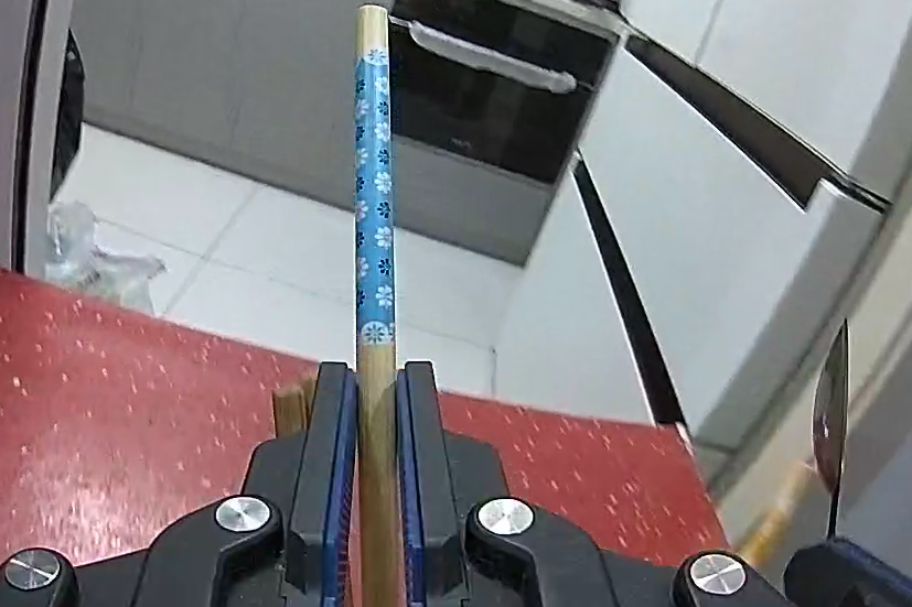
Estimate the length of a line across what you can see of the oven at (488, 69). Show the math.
Actual span ≈ 44.6 cm
Endpoints: (462, 157), (508, 4)
Span in pixels = √((508 - 462)² + (157 - 4)²) = 160 px
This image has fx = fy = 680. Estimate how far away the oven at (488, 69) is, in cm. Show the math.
Distance = focal length × actual span / span in pixels = 680 × 44.6 / 160 = 189.6 cm
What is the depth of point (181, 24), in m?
1.855
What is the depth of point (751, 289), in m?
0.560
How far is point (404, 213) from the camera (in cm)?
199.4
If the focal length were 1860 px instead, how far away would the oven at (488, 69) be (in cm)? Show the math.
Distance = focal length × actual span / span in pixels = 1860 × 44.6 / 160 = 518.5 cm
